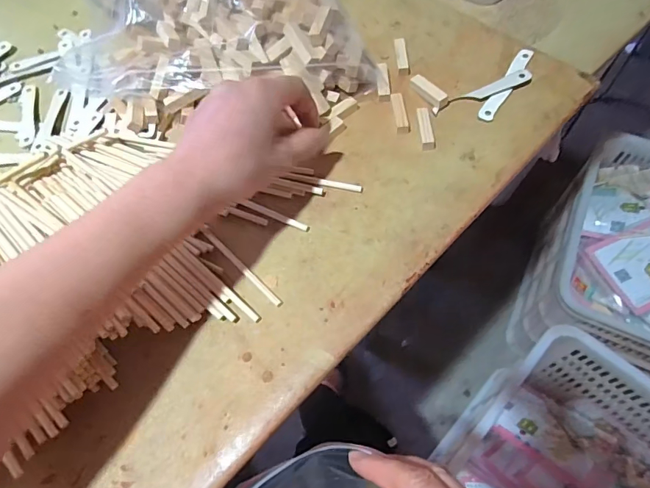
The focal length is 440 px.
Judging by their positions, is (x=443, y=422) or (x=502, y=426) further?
(x=443, y=422)

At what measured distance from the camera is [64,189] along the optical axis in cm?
35.6

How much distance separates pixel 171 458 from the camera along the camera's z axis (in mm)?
283

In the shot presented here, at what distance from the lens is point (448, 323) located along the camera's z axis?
1075mm

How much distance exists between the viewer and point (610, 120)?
119.5 centimetres

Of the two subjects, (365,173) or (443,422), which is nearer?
(365,173)

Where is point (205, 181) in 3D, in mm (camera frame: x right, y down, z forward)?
(-73, -38, 269)

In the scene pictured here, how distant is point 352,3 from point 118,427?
0.45 m

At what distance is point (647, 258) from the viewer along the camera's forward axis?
77.3cm

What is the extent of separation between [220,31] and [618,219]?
774 mm

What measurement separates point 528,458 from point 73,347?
858 mm

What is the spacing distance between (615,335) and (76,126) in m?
0.84

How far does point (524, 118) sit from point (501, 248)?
732 millimetres

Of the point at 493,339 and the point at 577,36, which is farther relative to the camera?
the point at 493,339

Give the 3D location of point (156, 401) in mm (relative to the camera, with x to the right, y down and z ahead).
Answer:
(-115, 108, 304)

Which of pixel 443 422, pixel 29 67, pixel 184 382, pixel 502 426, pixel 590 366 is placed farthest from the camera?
pixel 443 422

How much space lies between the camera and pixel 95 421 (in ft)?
0.98

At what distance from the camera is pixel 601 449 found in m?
0.78

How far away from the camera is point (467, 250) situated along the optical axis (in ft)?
3.54

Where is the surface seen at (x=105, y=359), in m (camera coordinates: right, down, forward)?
(-0.153, 0.081, 0.308)

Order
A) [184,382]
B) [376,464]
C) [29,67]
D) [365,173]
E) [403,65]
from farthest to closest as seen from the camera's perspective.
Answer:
[29,67], [403,65], [365,173], [184,382], [376,464]

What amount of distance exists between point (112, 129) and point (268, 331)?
0.798 feet

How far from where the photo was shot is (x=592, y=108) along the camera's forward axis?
4.080 feet
